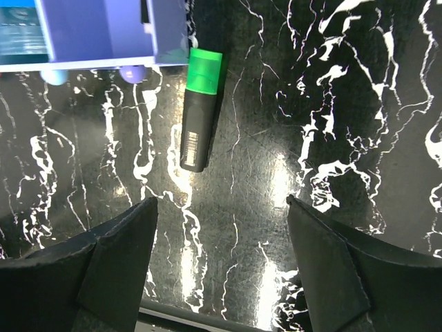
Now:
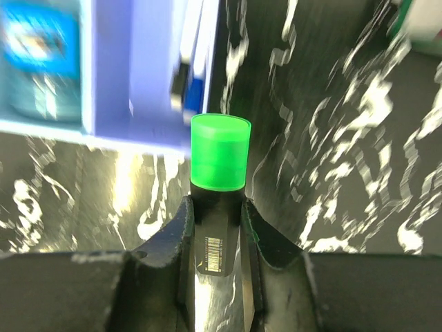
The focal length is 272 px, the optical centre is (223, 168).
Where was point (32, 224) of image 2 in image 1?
[48, 174]
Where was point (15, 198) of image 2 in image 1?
[33, 154]
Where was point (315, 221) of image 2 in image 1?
[312, 144]
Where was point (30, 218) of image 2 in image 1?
[47, 170]
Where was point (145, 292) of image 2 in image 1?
on the gripper
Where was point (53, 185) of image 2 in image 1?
[58, 137]
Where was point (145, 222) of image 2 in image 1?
[139, 165]
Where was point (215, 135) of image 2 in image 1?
moved
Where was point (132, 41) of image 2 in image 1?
out of view
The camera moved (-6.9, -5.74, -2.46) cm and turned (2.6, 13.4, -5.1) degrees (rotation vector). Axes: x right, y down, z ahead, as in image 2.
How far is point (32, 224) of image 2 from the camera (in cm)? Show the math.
In image 1: (48, 174)
Lens distortion: small
Without the rotation = (48, 174) rotated by (-2.6, -13.4, 5.1) degrees = (-61, 167)
Shift in x = -61 - 32 = -93 px
Pixels from centre = -61 - 223 = -284 px
Depth = (focal length × move right - pixels from centre × move ahead) / shift = (272 × (-6.9) - (-284) × (-2.46)) / (-93) = (-1876.8 - 698.64) / (-93) = -2575.44 / (-93) = 27.7 cm
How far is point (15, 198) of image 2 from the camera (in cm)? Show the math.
In image 1: (33, 154)
Lens distortion: small
Without the rotation = (33, 154) rotated by (-2.6, -13.4, 5.1) degrees = (-80, 141)
Shift in x = -80 - 15 = -95 px
Pixels from centre = -80 - 223 = -303 px
Depth = (focal length × move right - pixels from centre × move ahead) / shift = (272 × (-6.9) - (-303) × (-2.46)) / (-95) = (-1876.8 - 745.38) / (-95) = -2622.18 / (-95) = 27.6 cm
